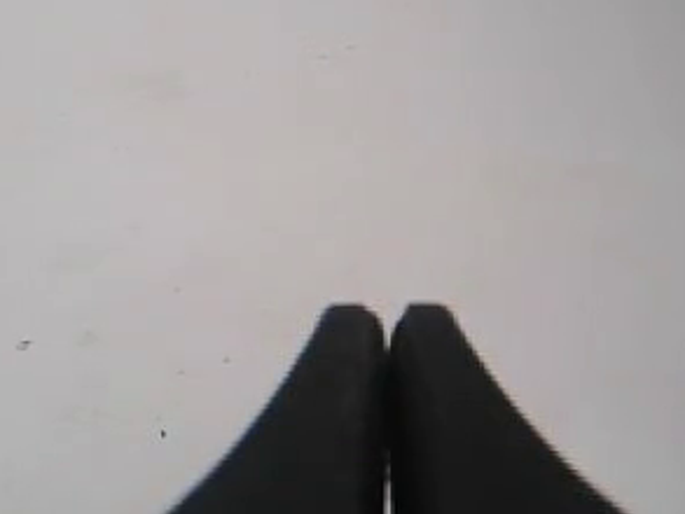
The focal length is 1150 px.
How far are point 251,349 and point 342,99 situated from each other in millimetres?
141

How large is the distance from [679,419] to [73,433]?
0.176 meters

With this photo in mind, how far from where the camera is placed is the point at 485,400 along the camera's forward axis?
9.6 cm

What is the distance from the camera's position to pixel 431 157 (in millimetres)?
438

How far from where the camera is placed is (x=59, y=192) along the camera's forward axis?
42.8 centimetres

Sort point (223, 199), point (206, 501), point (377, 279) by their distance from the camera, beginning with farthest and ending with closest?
point (223, 199)
point (377, 279)
point (206, 501)

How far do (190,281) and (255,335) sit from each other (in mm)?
34

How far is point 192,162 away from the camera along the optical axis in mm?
439

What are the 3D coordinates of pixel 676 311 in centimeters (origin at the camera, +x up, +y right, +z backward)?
(-1.7, 10.8, -37.3)

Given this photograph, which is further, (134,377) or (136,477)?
(134,377)

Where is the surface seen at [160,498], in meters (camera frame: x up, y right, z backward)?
(-0.065, -0.050, -0.327)

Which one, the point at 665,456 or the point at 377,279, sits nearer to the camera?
the point at 665,456

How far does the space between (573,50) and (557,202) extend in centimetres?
10.7

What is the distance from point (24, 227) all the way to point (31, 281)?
0.095 feet

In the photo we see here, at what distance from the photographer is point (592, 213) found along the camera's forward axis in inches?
16.17

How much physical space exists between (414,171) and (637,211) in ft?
0.270

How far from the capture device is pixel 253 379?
0.357 metres

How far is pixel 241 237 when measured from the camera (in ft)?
1.333

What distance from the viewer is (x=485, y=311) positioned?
376 mm

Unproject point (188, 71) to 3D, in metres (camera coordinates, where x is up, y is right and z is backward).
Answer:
(0.079, -0.066, -0.488)

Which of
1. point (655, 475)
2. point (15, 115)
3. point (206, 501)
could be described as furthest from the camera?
point (15, 115)

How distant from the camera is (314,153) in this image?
44.2 centimetres

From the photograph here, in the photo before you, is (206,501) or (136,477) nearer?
(206,501)
